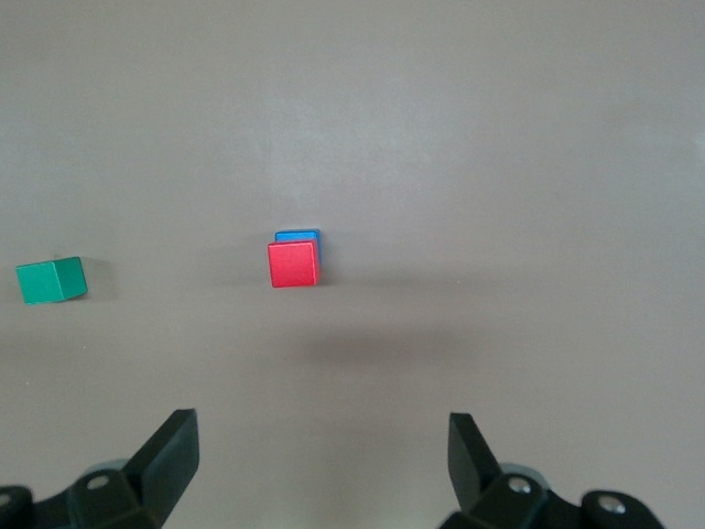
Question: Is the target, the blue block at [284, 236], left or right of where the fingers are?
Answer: left

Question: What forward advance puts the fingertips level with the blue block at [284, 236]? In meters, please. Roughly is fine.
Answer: 0.36 m

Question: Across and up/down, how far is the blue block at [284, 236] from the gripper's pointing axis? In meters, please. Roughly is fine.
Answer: left: 0.07 m, up: 0.05 m

